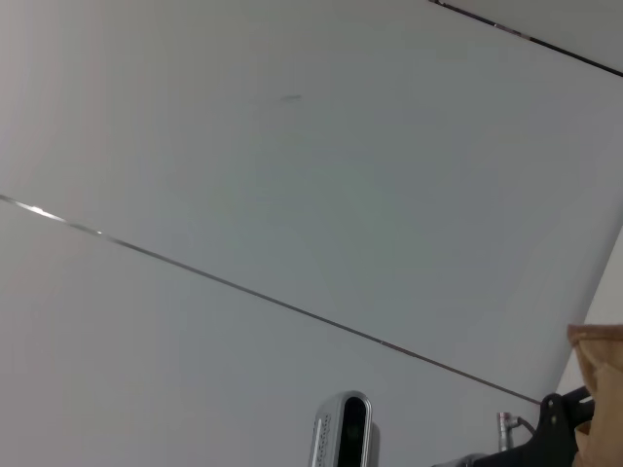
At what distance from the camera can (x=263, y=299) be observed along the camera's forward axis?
2.292ft

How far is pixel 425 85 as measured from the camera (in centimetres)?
68.7

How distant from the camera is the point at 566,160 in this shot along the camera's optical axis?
0.693m

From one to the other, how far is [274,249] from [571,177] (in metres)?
0.357

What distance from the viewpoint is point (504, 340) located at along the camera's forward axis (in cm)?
70.5

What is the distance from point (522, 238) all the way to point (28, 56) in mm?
607

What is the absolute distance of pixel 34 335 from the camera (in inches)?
27.35

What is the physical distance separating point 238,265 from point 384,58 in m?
0.294

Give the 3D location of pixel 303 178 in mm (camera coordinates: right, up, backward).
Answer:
(-17, 66, -691)

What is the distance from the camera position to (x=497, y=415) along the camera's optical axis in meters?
0.703

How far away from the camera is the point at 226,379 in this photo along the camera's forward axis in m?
0.702

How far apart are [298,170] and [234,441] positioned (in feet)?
1.084

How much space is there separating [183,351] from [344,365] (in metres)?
0.191

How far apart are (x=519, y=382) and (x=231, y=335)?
348mm

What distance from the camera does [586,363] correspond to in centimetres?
24.1

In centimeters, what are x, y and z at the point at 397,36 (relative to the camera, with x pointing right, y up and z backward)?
(9.2, 22.9, -68.4)

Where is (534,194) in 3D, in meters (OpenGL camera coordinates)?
(0.254, 0.048, -0.695)

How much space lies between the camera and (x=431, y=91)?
68.7 cm
